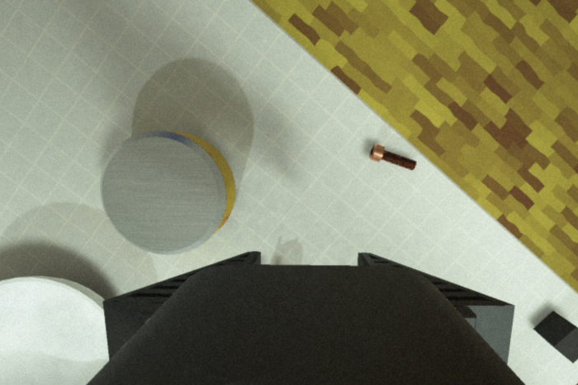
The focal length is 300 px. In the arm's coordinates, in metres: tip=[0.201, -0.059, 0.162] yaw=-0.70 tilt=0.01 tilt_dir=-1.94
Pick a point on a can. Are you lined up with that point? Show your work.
Can: pixel (167, 191)
Going straight down, the gripper lands at: (309, 221)
Gap right in the picture ≈ -0.094 m
Gap up in the picture ≈ 0.029 m
Picture right, in the arm's axes = (cos(yaw), sin(yaw)) = (cos(-0.70), sin(-0.70)) = (0.765, -0.644)
Picture up, in the arm's axes = (-sin(yaw), cos(yaw)) = (0.644, 0.765)
Move = gap right × picture right + gap up × picture up = -0.094 × (0.765, -0.644) + 0.029 × (0.644, 0.765) = (-0.053, 0.083) m
New position = tip + move = (0.201, -0.059) + (-0.053, 0.083) = (0.148, 0.024) m
Length of the move = √((-0.053)² + 0.083²) = 0.098 m
Lined up (within 0.02 m)? 0.098 ≥ 0.02, so no
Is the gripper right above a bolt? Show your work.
Bolt: pixel (390, 157)
Going straight down, the gripper lands at: (309, 221)
Gap right in the picture ≈ 0.060 m
Gap up in the picture ≈ 0.052 m
Picture right, in the arm's axes = (cos(yaw), sin(yaw)) = (cos(-0.70), sin(-0.70)) = (0.765, -0.644)
Picture up, in the arm's axes = (-sin(yaw), cos(yaw)) = (0.644, 0.765)
Move = gap right × picture right + gap up × picture up = 0.060 × (0.765, -0.644) + 0.052 × (0.644, 0.765) = (0.079, 0.001) m
New position = tip + move = (0.201, -0.059) + (0.079, 0.001) = (0.280, -0.058) m
Length of the move = √(0.079² + 0.001²) = 0.079 m
Lined up (within 0.02 m)? 0.079 ≥ 0.02, so no
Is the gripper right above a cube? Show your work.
Cube: pixel (564, 336)
Going straight down, the gripper lands at: (309, 221)
Gap right in the picture ≈ 0.198 m
Gap up in the picture ≈ -0.086 m
Picture right, in the arm's axes = (cos(yaw), sin(yaw)) = (cos(-0.70), sin(-0.70)) = (0.765, -0.644)
Picture up, in the arm's axes = (-sin(yaw), cos(yaw)) = (0.644, 0.765)
Move = gap right × picture right + gap up × picture up = 0.198 × (0.765, -0.644) + (-0.086) × (0.644, 0.765) = (0.096, -0.193) m
New position = tip + move = (0.201, -0.059) + (0.096, -0.193) = (0.297, -0.252) m
Length of the move = √(0.096² + (-0.193)²) = 0.216 m
Lined up (within 0.02 m)? 0.216 ≥ 0.02, so no
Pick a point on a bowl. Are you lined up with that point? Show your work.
Bowl: pixel (32, 338)
Going straight down, the gripper lands at: (309, 221)
Gap right in the picture ≈ -0.231 m
Gap up in the picture ≈ -0.101 m
Picture right, in the arm's axes = (cos(yaw), sin(yaw)) = (cos(-0.70), sin(-0.70)) = (0.765, -0.644)
Picture up, in the arm's axes = (-sin(yaw), cos(yaw)) = (0.644, 0.765)
Move = gap right × picture right + gap up × picture up = -0.231 × (0.765, -0.644) + (-0.101) × (0.644, 0.765) = (-0.242, 0.071) m
New position = tip + move = (0.201, -0.059) + (-0.242, 0.071) = (-0.041, 0.012) m
Length of the move = √((-0.242)² + 0.071²) = 0.252 m
Lined up (within 0.02 m)? 0.252 ≥ 0.02, so no
